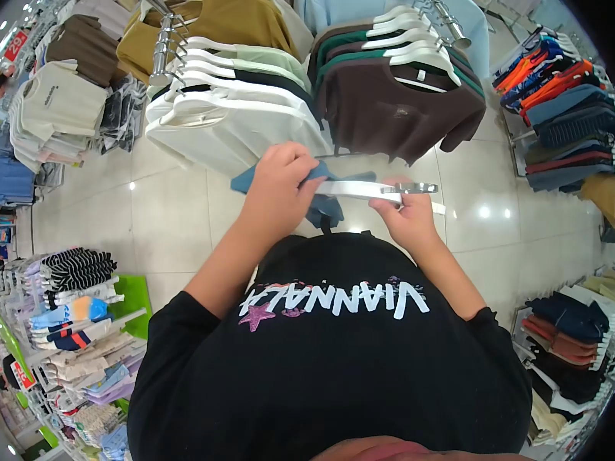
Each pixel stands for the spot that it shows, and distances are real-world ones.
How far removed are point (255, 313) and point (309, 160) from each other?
197 millimetres

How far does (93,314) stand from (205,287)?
1.354 m

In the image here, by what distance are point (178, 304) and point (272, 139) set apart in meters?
0.526

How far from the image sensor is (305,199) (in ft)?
0.990

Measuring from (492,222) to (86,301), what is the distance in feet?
8.786

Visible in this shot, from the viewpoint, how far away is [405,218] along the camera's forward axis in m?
0.313

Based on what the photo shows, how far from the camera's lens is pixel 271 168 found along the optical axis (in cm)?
29.2

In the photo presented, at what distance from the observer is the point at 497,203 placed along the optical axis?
4.255ft

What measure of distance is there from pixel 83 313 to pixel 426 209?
164.9cm

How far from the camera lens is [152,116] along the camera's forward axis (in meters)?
0.509

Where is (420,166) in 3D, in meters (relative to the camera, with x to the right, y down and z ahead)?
(0.802, -0.447, 1.493)

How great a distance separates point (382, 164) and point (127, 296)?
2.511m

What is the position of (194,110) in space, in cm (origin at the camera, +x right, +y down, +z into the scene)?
(-30.7, -34.0, 54.3)

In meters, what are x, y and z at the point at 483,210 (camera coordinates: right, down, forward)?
(1.229, -0.149, 1.312)

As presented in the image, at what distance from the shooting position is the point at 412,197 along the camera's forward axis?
0.308 meters

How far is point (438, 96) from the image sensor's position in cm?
49.5

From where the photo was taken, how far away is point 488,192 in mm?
1337

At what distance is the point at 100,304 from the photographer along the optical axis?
0.970 metres
